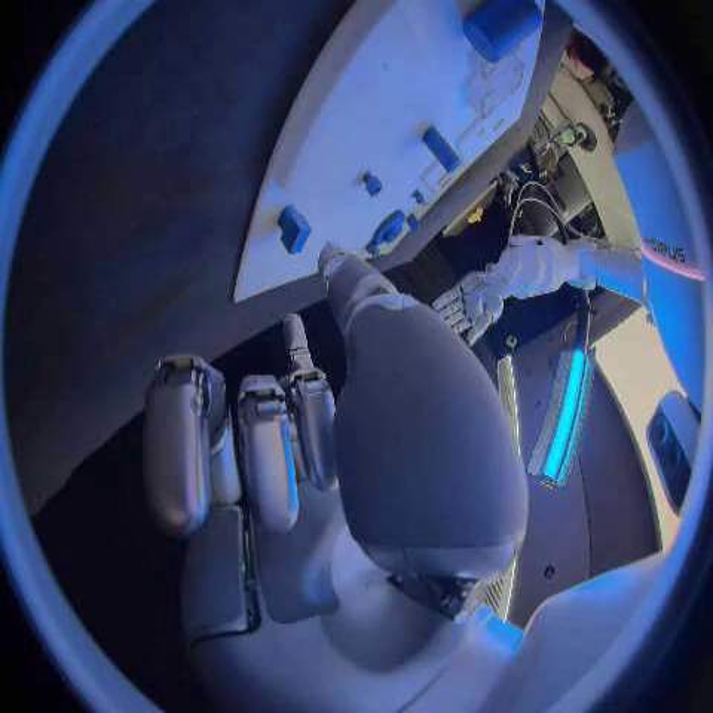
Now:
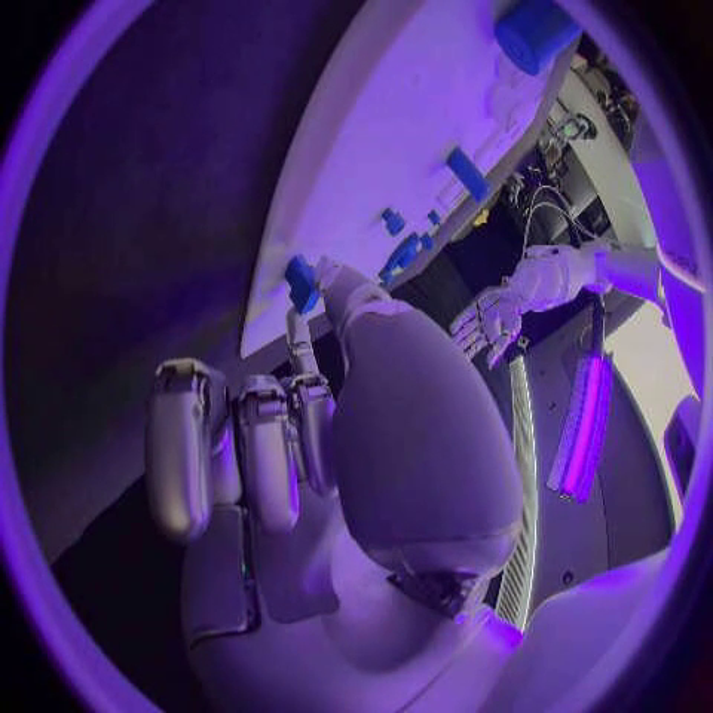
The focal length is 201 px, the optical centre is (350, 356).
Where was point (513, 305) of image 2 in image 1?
[495, 289]
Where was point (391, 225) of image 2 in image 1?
[370, 186]
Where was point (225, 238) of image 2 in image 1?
[232, 178]
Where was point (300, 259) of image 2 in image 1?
[292, 208]
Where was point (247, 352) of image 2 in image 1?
[240, 297]
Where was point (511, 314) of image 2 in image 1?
[493, 297]
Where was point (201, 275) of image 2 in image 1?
[209, 207]
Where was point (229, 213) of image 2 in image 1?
[238, 158]
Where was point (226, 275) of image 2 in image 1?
[229, 213]
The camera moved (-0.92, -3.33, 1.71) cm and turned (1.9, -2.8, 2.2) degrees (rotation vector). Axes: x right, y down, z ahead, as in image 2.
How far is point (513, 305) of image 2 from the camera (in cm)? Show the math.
Same point in image 1: (495, 289)
Lens distortion: too large to triangulate
Depth ≈ 29.7 cm
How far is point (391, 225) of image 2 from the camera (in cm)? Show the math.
Same point in image 1: (370, 186)
Lens distortion: too large to triangulate
Depth ≈ 12.4 cm
